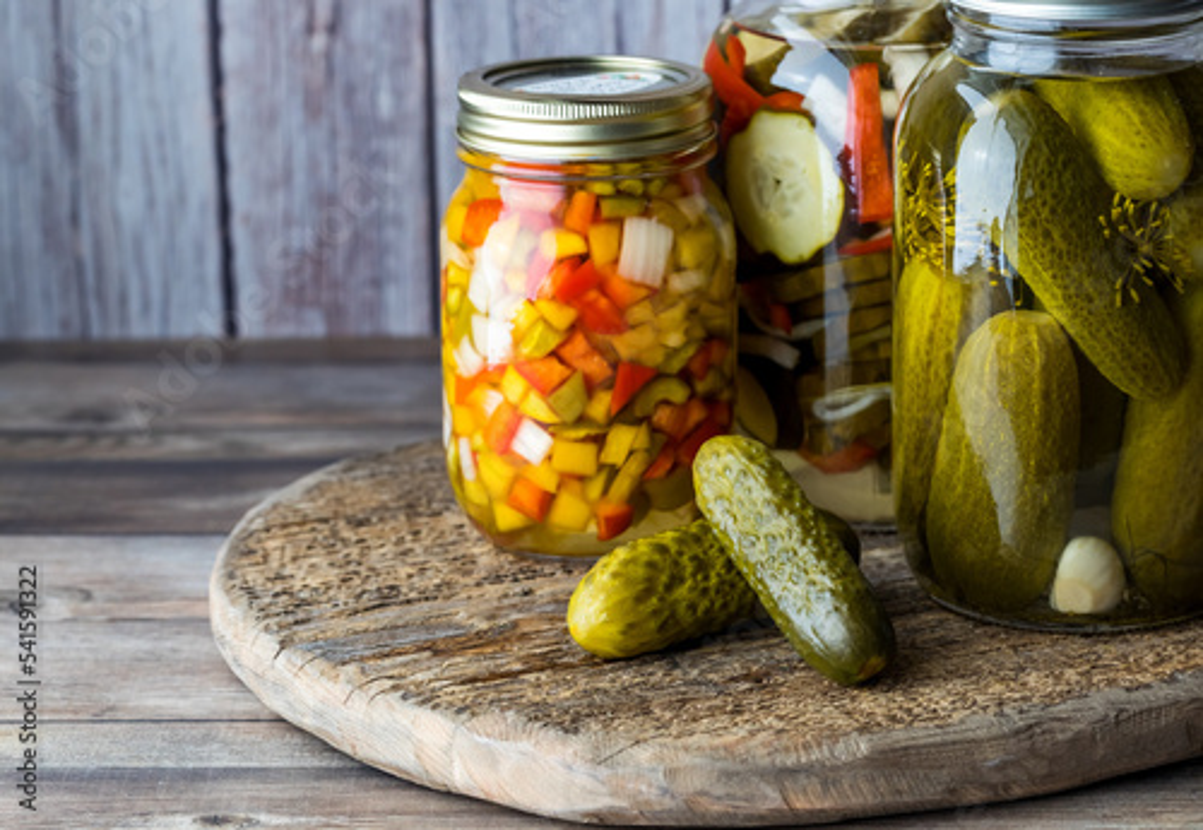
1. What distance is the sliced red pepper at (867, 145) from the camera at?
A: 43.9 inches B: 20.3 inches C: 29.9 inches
C: 29.9 inches
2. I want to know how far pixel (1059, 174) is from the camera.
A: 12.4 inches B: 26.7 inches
B: 26.7 inches
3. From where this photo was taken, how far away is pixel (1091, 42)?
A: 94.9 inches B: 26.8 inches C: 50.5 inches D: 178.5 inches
B: 26.8 inches
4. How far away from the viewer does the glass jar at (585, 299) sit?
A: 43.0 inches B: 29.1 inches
B: 29.1 inches
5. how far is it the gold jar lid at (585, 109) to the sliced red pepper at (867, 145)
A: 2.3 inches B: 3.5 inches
B: 3.5 inches
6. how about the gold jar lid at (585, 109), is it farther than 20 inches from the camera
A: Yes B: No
A: Yes
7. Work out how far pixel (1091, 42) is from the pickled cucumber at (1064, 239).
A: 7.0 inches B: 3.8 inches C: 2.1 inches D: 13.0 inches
C: 2.1 inches
